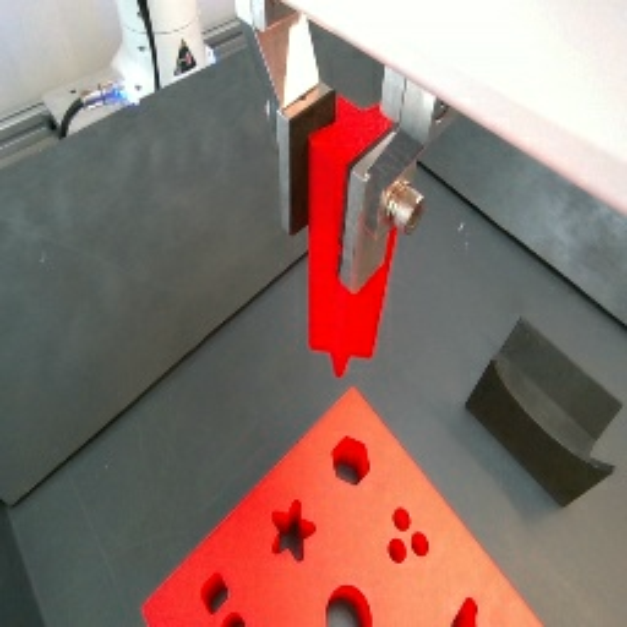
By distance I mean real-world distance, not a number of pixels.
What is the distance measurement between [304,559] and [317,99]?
26.9 centimetres

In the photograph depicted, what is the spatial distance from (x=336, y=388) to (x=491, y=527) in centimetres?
18.7

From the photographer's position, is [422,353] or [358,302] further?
[422,353]

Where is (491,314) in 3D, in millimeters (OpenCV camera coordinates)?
(241, -1, 498)

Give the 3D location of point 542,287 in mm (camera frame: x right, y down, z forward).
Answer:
(326, -29, 524)

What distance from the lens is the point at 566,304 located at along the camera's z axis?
51.2 cm

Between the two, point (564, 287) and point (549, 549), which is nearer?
point (549, 549)

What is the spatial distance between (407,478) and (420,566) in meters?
0.06

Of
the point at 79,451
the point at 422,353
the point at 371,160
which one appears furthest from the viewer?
the point at 422,353

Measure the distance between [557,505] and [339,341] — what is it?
33.5 centimetres

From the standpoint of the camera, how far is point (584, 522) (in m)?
0.38

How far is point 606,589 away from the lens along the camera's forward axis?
352mm

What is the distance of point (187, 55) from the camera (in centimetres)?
54.0

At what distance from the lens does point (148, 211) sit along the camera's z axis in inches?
16.13

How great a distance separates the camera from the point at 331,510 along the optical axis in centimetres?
32.8

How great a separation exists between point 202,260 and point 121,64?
31.1cm

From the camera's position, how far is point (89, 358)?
38.6 cm

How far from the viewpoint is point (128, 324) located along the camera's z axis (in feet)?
1.33

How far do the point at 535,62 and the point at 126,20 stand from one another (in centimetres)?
59.5

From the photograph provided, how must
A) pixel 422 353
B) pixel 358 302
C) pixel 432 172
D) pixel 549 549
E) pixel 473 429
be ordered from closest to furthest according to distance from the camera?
1. pixel 358 302
2. pixel 549 549
3. pixel 473 429
4. pixel 422 353
5. pixel 432 172

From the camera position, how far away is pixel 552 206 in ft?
1.74

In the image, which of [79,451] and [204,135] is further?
[204,135]

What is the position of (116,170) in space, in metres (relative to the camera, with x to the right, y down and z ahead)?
(-0.194, -0.112, 0.390)
